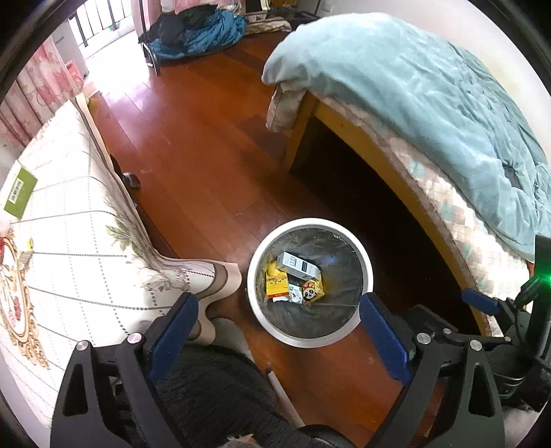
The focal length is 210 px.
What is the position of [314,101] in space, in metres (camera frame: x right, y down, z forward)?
(0.085, -0.296, 0.399)

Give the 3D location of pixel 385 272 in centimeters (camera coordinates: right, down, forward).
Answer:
(40.1, 14.4, 69.5)

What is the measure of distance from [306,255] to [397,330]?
0.474 meters

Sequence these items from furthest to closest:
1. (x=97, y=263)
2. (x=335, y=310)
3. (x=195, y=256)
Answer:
(x=195, y=256), (x=335, y=310), (x=97, y=263)

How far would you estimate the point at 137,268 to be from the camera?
0.650ft

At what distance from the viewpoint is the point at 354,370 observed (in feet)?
1.992

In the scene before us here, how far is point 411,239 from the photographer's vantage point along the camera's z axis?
2.421ft

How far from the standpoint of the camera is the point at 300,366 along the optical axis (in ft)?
1.957

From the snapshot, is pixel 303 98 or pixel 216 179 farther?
pixel 216 179

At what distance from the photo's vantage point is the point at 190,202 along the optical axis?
26.67 inches

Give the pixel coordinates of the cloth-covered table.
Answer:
[69, 248]

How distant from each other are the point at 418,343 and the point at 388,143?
12.08 inches

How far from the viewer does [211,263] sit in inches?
14.12

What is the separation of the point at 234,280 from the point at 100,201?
0.813 ft

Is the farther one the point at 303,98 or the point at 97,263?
the point at 303,98

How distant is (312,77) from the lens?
0.263 m

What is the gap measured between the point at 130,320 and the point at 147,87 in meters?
1.228

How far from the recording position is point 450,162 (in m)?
0.224

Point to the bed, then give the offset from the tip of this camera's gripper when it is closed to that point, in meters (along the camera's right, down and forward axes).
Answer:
[395,148], offset (0.186, -0.168, 0.140)
